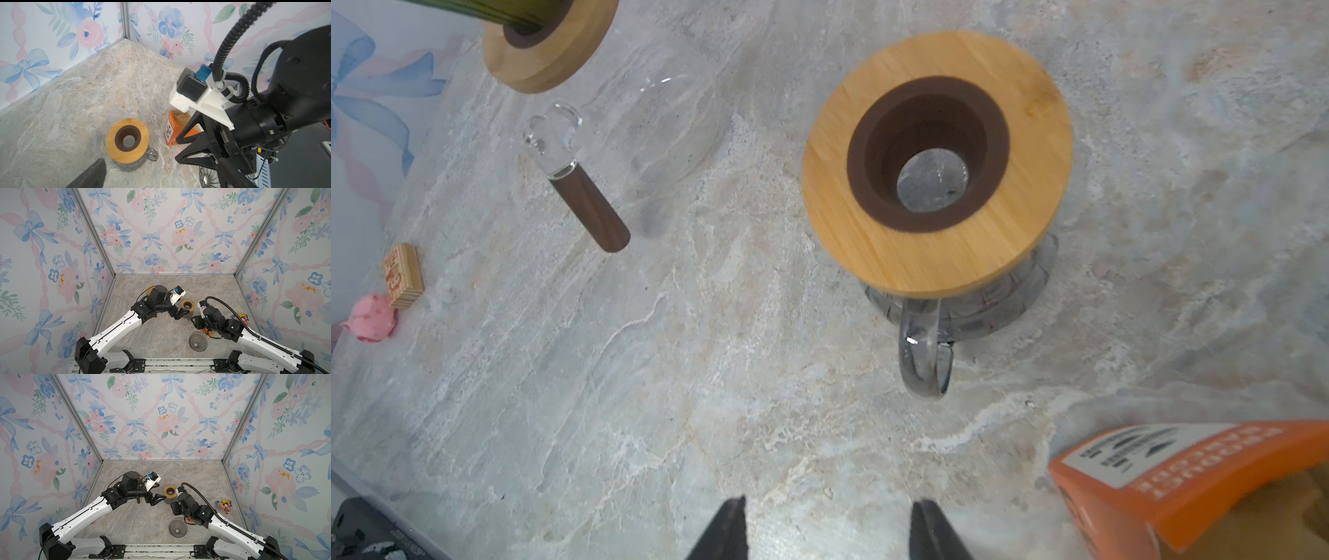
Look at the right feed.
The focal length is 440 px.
Prompt: How far do the fingertips need to slide left or right to match up with the wooden handle at (590, 207) in m? No need to be exact. Answer in JSON. Positive means right.
Response: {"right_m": -0.15}

Prompt: How far to the side of the end effector does the wooden collar at (940, 260) lie in m? No need to be exact. Answer in JSON. Count right as positive.
Response: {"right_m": 0.04}

Prompt: So how far away from us is the wooden handle at (590, 207) in this picture in m? No need to be exact. Answer in JSON.
Response: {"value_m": 0.29}

